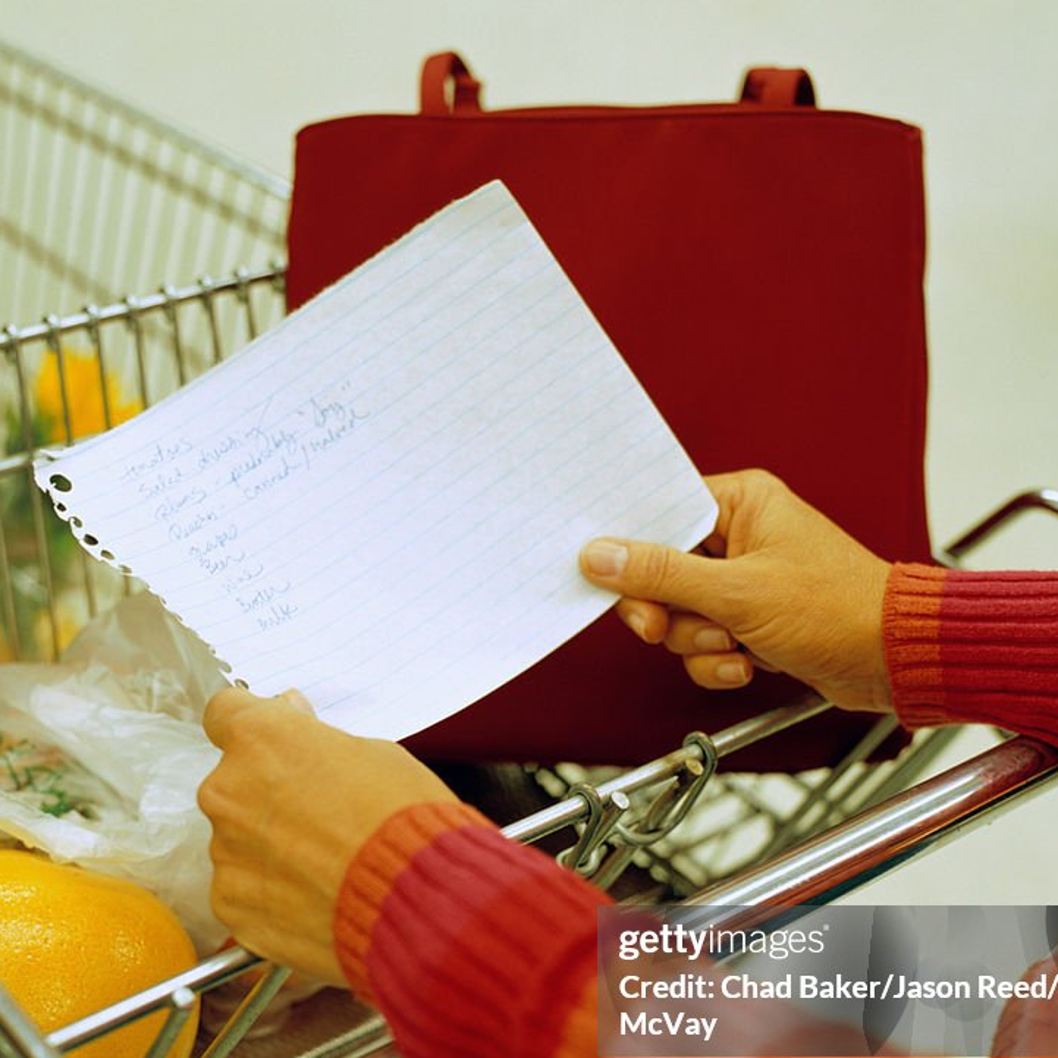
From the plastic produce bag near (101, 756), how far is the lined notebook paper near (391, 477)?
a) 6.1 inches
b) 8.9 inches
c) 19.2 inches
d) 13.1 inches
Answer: a) 6.1 inches
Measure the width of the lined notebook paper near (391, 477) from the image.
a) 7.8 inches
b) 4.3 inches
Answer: a) 7.8 inches
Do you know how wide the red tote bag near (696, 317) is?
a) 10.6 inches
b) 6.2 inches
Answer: a) 10.6 inches
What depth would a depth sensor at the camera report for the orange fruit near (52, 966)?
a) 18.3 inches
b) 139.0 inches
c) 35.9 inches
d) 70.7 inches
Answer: c) 35.9 inches
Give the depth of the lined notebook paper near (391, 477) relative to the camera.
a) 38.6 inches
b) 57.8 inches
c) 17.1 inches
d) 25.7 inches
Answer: a) 38.6 inches
